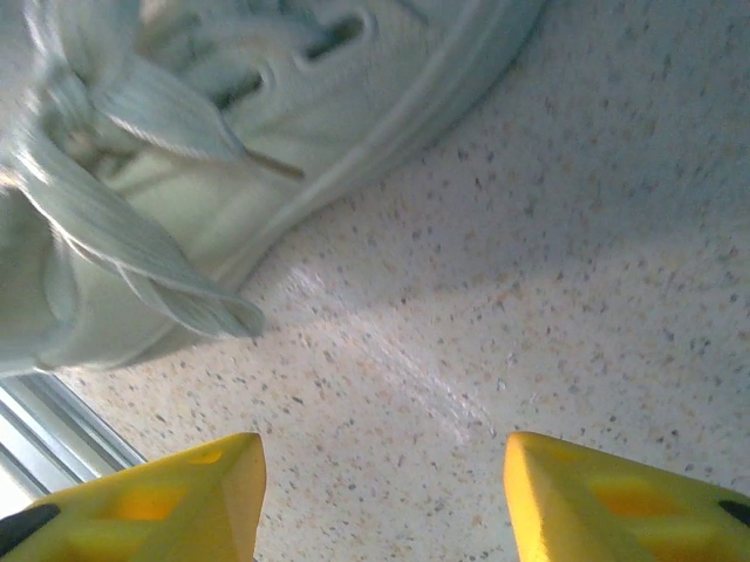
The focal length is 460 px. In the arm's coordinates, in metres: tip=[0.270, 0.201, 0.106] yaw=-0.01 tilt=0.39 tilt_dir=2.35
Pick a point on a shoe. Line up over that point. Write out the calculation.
Shoe: pixel (185, 128)
Spot straight below the gripper: (451, 327)
Gap right in the picture: about -0.060 m
Gap up in the picture: about 0.070 m
Picture right, in the arm's axes = (cos(yaw), sin(yaw)) = (cos(-0.01), sin(-0.01)) = (1.000, -0.010)
Picture up, in the arm's axes = (-sin(yaw), cos(yaw)) = (0.010, 1.000)
Move = gap right * picture right + gap up * picture up = -0.060 * (1.000, -0.010) + 0.070 * (0.010, 1.000) = (-0.059, 0.071) m
New position = tip + move = (0.270, 0.201) + (-0.059, 0.071) = (0.211, 0.272) m
Length of the move = sqrt((-0.059)^2 + 0.071^2) = 0.092 m
Lined up before the move (within 0.02 m)? 0.092 >= 0.02, so no
